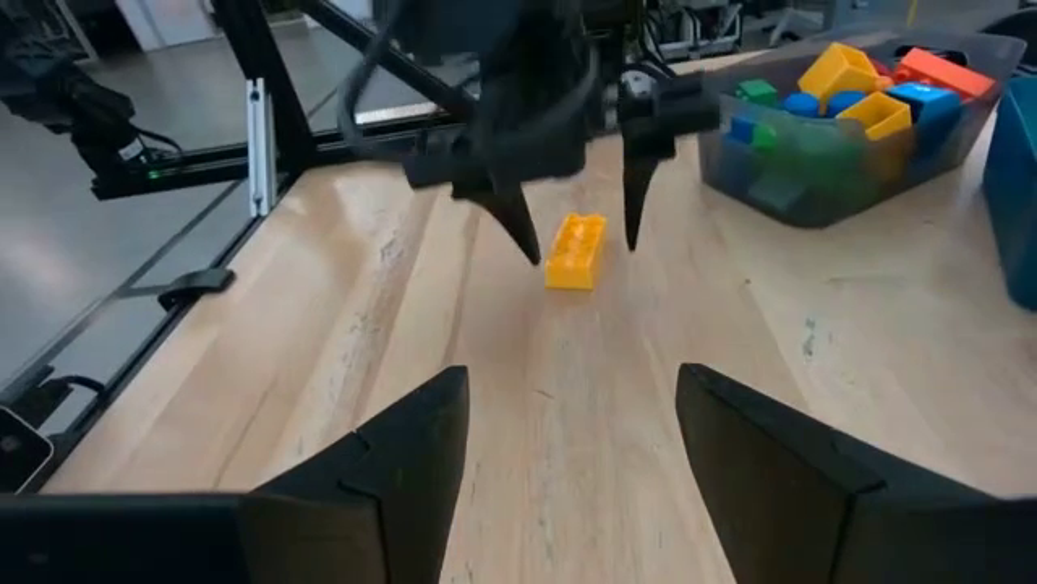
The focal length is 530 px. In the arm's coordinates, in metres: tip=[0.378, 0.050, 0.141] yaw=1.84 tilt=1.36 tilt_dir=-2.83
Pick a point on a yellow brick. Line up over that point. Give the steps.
Yellow brick: at (571, 273)
Going straight down, the gripper lands: below the picture
Error right in the picture ≈ 0.002 m
Error up in the picture ≈ 0.222 m
Picture right, in the arm's axes = (cos(yaw), sin(yaw)) = (cos(1.84), sin(1.84)) = (-0.266, 0.964)
Picture up, in the arm's axes = (-sin(yaw), cos(yaw)) = (-0.964, -0.266)
Move = error right * picture right + error up * picture up = 0.002 * (-0.266, 0.964) + 0.222 * (-0.964, -0.266) = (-0.215, -0.057) m
New position = tip + move = (0.378, 0.050) + (-0.215, -0.057) = (0.163, -0.007) m
Distance to move = sqrt((-0.215)^2 + (-0.057)^2) = 0.222 m
Lined up already (within 0.02 m)? 0.222 >= 0.02, so no
